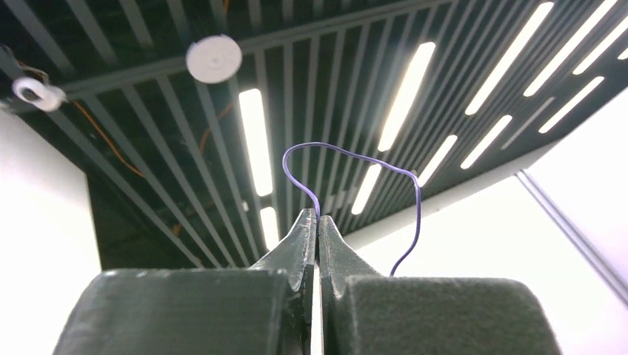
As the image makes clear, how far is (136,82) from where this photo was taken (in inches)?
51.35

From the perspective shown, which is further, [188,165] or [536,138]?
[536,138]

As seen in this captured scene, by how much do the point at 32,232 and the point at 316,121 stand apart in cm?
160.2

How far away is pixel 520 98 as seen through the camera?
3.333m

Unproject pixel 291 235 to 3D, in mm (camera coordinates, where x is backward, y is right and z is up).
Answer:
(-111, -10, -19)

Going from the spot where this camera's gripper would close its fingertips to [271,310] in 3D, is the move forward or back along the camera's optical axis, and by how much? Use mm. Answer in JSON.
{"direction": "back", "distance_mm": 111}

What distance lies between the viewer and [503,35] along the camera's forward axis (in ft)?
7.738

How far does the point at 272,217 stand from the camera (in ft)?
10.020

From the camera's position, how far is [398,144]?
300.9 cm

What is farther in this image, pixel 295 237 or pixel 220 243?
pixel 220 243

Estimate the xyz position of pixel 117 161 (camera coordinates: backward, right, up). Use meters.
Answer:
(-1.792, -1.144, 0.108)

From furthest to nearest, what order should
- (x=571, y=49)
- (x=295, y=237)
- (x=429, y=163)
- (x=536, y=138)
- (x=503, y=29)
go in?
1. (x=536, y=138)
2. (x=429, y=163)
3. (x=571, y=49)
4. (x=503, y=29)
5. (x=295, y=237)

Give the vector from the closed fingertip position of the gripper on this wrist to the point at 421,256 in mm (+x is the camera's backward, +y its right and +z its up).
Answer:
(-699, 270, -182)

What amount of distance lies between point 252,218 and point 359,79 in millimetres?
1591

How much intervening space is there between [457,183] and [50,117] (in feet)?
14.259

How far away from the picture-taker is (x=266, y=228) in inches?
125.32

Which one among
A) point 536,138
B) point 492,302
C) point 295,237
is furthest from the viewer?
point 536,138

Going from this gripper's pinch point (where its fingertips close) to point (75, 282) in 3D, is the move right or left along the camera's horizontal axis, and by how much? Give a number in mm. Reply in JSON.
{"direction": "left", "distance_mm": 901}

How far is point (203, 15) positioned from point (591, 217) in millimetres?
1515

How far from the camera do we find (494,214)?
35.91 inches

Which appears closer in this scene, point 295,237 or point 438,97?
point 295,237

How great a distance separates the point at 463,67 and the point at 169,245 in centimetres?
281.2

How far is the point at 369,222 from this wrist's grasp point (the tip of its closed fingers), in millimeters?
4277

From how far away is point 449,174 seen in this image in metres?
4.176

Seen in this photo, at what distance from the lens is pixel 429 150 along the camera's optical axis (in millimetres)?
3415

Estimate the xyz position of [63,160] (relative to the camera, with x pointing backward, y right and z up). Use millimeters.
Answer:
(-1549, -1257, 98)

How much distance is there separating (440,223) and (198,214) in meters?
2.055
